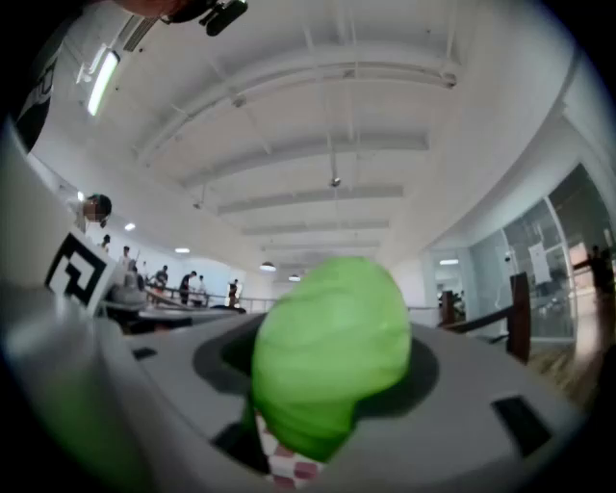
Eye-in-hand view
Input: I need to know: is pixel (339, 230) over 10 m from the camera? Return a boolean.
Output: False
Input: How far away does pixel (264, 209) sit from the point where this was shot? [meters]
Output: About 3.98 m from the camera.
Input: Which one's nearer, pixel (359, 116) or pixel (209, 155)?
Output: Pixel (359, 116) is nearer.
